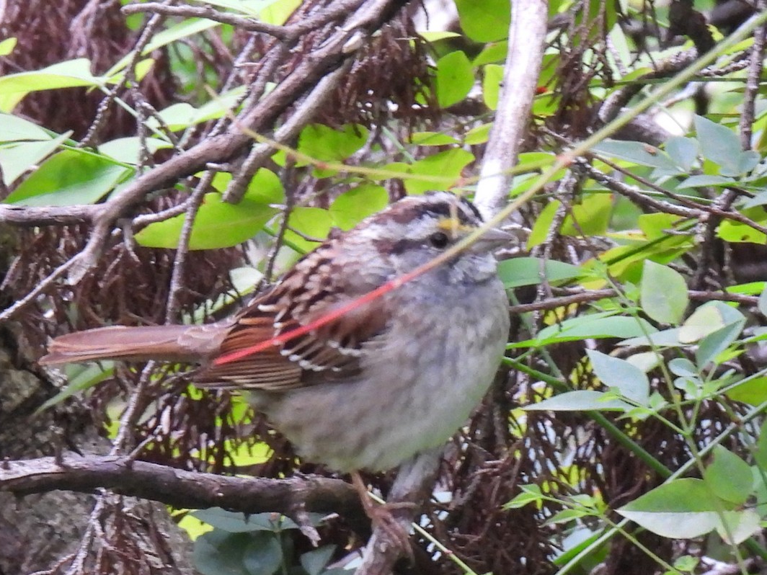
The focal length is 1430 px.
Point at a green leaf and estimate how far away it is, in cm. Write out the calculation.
Location: (589, 330)
Endpoints: (511, 345), (675, 330)
Apparent span = sqrt((675 - 511)^2 + (345 - 330)^2) = 165 px
True span ≈ 4.9 cm
Depth = focal length * true span / apparent span = 1430 * 4.9 / 165 = 42.5 cm
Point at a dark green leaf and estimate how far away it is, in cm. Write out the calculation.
Location: (69, 181)
Endpoints: (7, 195), (130, 169)
Apparent span = sqrt((130 - 7)^2 + (195 - 169)^2) = 126 px
True span ≈ 4.2 cm
Depth = focal length * true span / apparent span = 1430 * 4.2 / 126 = 47.7 cm
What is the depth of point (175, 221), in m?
0.472
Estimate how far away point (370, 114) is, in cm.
51.1
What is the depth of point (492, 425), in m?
0.505
